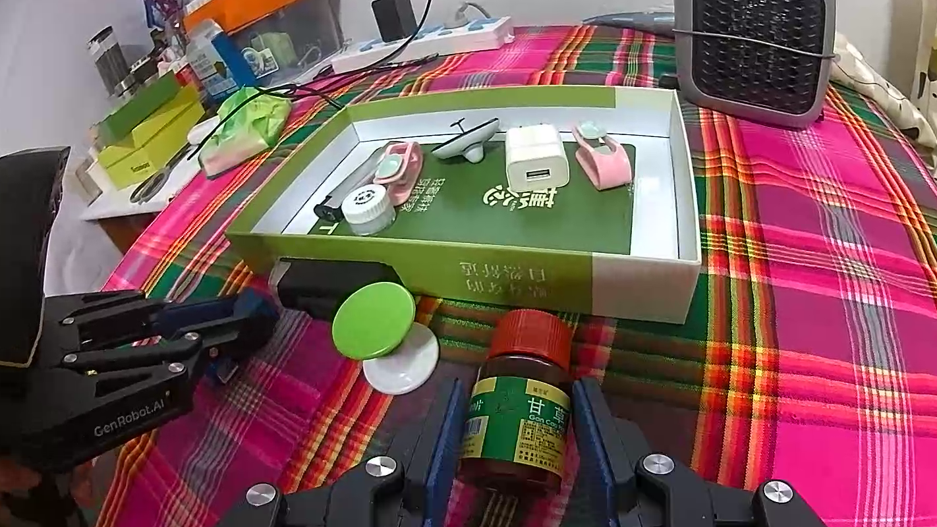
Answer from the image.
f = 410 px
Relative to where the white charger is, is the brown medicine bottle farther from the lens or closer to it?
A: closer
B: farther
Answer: A
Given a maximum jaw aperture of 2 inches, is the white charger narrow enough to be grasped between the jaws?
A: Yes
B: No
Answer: A
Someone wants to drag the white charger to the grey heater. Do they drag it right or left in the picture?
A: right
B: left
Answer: A
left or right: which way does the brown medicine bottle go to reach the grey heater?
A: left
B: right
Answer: B
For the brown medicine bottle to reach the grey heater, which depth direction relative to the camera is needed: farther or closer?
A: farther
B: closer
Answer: A
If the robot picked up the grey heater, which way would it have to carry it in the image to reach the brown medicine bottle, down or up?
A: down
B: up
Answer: A
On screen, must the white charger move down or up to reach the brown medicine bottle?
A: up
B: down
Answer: B
